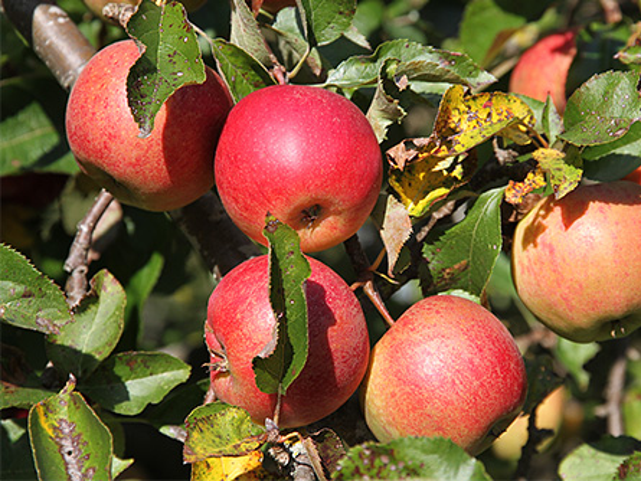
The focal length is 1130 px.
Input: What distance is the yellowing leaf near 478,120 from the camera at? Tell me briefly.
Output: I'd estimate 20.6 inches.
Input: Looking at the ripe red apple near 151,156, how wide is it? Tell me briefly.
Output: 2.9 inches wide.
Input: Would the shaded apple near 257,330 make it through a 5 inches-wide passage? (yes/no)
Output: yes
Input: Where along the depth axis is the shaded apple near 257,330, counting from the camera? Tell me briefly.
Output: Roughly 18.6 inches from the viewpoint.
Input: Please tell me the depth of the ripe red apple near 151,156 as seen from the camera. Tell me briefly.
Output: Roughly 19.7 inches from the viewpoint.
